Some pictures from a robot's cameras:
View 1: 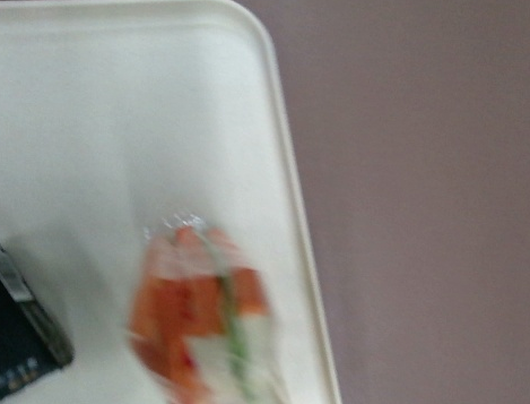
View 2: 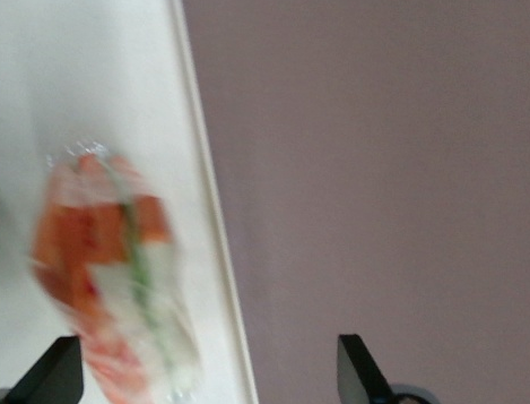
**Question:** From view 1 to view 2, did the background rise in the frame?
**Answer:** yes

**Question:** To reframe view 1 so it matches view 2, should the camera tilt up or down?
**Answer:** down

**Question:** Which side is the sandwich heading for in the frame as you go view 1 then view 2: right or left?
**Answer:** left

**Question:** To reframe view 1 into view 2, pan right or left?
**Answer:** right

